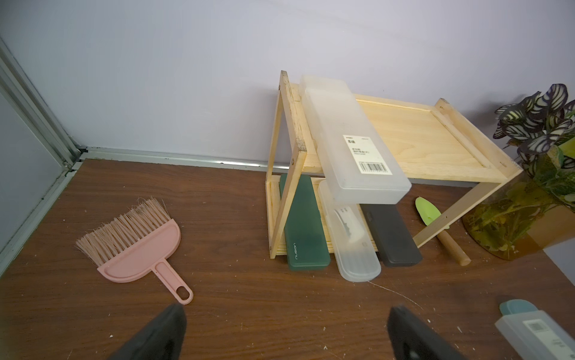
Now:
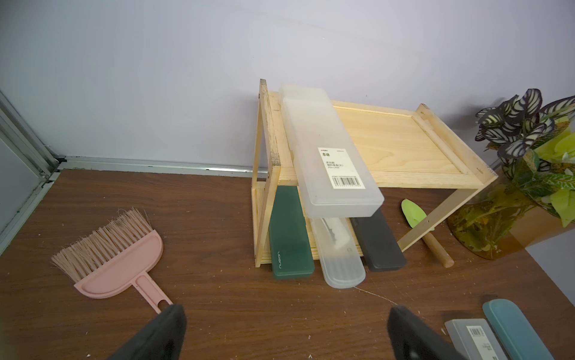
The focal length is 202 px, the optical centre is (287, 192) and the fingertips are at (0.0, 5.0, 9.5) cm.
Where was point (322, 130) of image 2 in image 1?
[346, 119]
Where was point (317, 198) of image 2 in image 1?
[346, 182]
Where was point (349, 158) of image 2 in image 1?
[374, 145]
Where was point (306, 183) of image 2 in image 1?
[333, 168]
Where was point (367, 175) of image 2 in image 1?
[393, 162]
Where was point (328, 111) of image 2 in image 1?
[351, 102]
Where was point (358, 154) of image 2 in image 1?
[382, 142]
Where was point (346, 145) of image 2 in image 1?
[371, 133]
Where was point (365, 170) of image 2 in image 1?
[391, 157]
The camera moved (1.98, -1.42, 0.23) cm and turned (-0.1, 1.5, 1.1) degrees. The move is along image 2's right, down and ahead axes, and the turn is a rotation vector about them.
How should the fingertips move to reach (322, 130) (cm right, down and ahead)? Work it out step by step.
In image 1: (346, 119)
Lens distortion: small
Without the rotation = (346, 119) rotated by (0.1, -1.5, -1.1) degrees = (339, 118)
Shift in x = 339 − 322 = 17 px
Pixels from centre = 339 − 287 = 52 px
Depth = (focal length × move right − pixels from centre × move ahead) / shift = (202 × 1.98 − 52 × 0.23) / 17 = (399.96 − 11.96) / 17 = 388 / 17 = 22.8 cm
Right of the camera ≈ 4.0 cm
Down from the camera ≈ -6.5 cm
Offset = (right, down, depth) − fingertips = (4.0, -6.5, 22.8) − (0.0, 5.0, 9.5) = (4.0, -11.5, 13.3) cm
Between the fingers? no
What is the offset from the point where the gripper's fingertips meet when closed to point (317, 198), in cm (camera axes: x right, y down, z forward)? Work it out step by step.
In image 1: (346, 182)
Lens distortion: small
Without the rotation = (346, 182) rotated by (0.1, -1.5, -1.1) degrees = (340, 181)
Shift in x = 340 − 317 = 23 px
Pixels from centre = 340 − 287 = 53 px
Depth = (focal length × move right − pixels from centre × move ahead) / shift = (202 × 1.98 − 53 × 0.23) / 23 = (399.96 − 12.19) / 23 = 387.77 / 23 = 16.9 cm
Right of the camera = (x − centre x) × depth / focal length = (317 − 287) × 16.9 / 202 = 2.5 cm
Down from the camera = (y − centre y) × depth / focal length = (198 − 192) × 16.9 / 202 = 0.5 cm
Offset = (right, down, depth) − fingertips = (2.5, 0.5, 16.9) − (0.0, 5.0, 9.5) = (2.5, -4.5, 7.4) cm
Between the fingers? no
